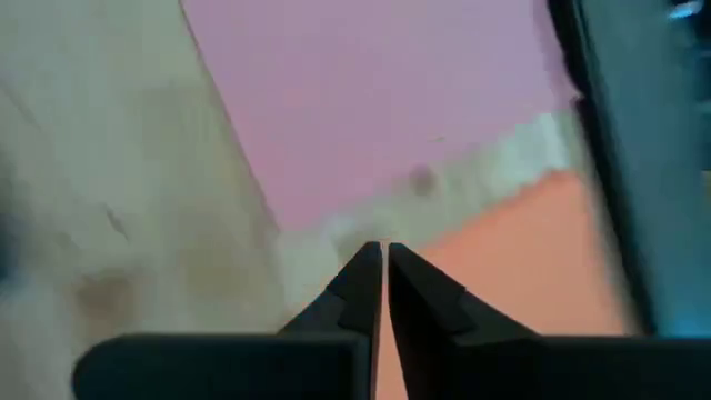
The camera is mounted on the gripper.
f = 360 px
Q1. How far forward until the jaws are level with the orange sheet at pixel x=522, y=267 in inches? No need to be exact.
A1. 6

Q2. Sideways distance, fingertips to the orange sheet at pixel x=522, y=267 in inches? No need to be exact. Positive means right.
A2. +5

Q3. Is the orange sheet at pixel x=522, y=267 higher or lower than the gripper's aim point in the wrist camera, and by what distance in inches? No need to be exact. Use signs: + is down.
A3. +4

